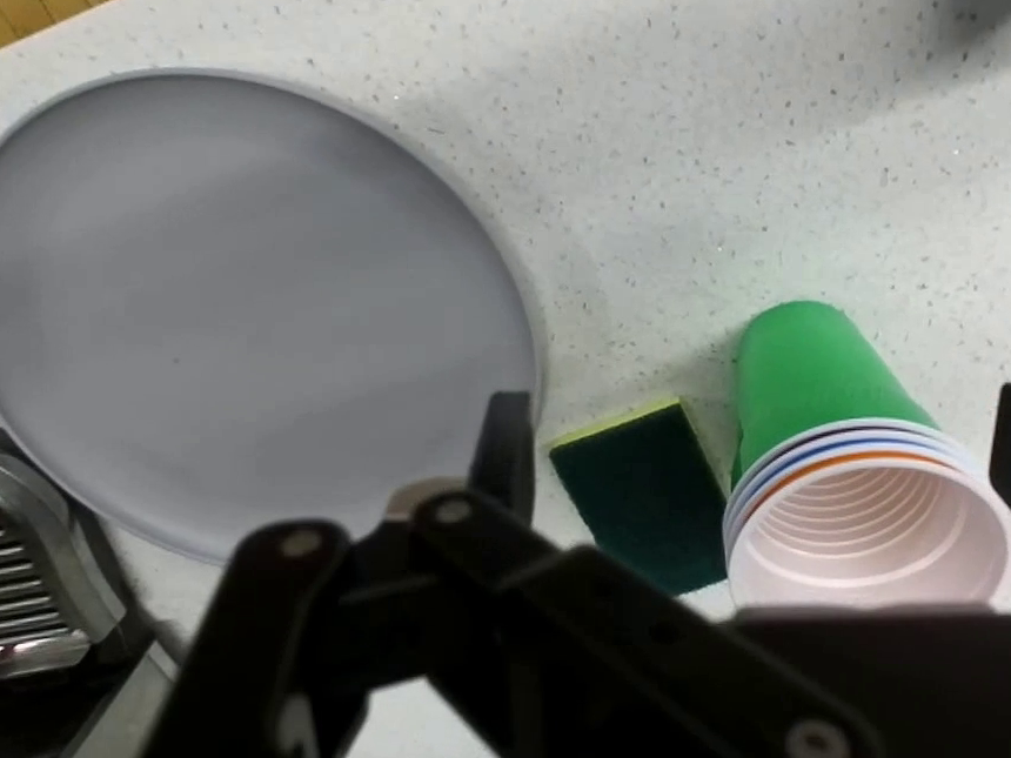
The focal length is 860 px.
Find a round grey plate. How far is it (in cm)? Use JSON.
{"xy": [247, 333], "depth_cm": 40.5}
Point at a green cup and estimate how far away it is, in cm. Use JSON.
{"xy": [816, 380], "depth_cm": 31.1}
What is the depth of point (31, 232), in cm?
37.2
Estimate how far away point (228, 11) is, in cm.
33.8
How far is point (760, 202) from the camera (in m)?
0.372
